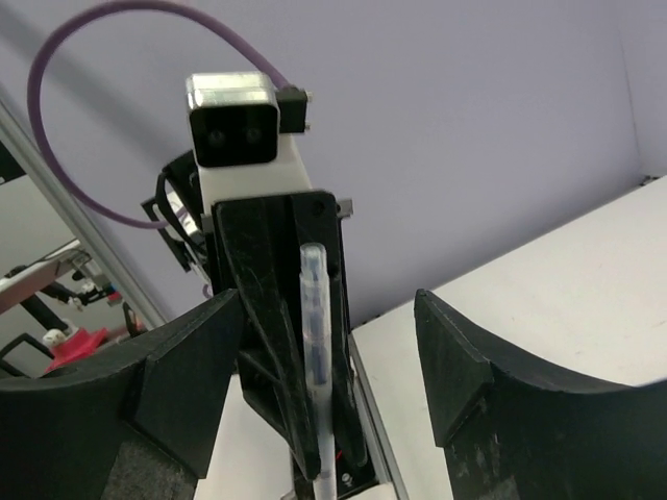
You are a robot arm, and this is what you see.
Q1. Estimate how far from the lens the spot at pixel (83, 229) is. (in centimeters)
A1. The spot at pixel (83, 229) sits about 69.1 centimeters away.

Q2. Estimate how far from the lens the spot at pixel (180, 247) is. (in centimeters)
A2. The spot at pixel (180, 247) sits about 55.1 centimeters away.

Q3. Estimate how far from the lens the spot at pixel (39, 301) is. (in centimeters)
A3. The spot at pixel (39, 301) sits about 125.1 centimeters away.

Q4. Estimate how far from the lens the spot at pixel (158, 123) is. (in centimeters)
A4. The spot at pixel (158, 123) sits about 66.6 centimeters away.

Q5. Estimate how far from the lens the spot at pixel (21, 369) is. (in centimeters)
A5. The spot at pixel (21, 369) sits about 175.5 centimeters away.

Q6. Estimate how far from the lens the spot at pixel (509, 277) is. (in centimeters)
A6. The spot at pixel (509, 277) sits about 72.5 centimeters away.

